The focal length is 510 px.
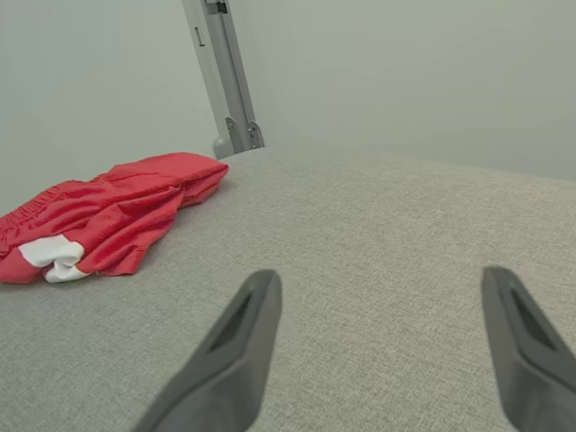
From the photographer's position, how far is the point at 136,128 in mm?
991

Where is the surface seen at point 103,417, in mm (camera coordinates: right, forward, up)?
(-107, 307, -118)

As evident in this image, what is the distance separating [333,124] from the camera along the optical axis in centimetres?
107.4

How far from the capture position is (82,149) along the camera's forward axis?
924 mm

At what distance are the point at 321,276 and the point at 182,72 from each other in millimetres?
778

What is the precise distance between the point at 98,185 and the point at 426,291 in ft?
1.121

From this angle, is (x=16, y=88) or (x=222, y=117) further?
(x=222, y=117)

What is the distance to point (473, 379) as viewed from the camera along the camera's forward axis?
0.833 ft

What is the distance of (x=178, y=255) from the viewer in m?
0.445

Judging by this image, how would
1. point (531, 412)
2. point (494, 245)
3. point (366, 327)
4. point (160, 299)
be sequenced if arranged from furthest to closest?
point (160, 299) → point (494, 245) → point (366, 327) → point (531, 412)

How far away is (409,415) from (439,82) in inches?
28.66

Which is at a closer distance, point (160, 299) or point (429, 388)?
point (429, 388)

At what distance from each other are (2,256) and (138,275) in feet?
0.527

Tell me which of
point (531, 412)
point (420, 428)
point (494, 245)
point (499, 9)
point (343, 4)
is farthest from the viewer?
point (343, 4)

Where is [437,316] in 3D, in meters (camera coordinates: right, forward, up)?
(0.092, 0.302, -0.062)

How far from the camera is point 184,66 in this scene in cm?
104.1

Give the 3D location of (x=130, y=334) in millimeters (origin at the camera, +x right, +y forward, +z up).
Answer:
(-107, 365, -83)

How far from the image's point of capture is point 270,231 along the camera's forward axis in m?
0.446

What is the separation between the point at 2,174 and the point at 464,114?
745 millimetres

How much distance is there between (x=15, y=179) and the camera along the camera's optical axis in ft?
2.809

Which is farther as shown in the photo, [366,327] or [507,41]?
[507,41]

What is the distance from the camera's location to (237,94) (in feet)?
3.962

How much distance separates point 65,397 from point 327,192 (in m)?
0.279
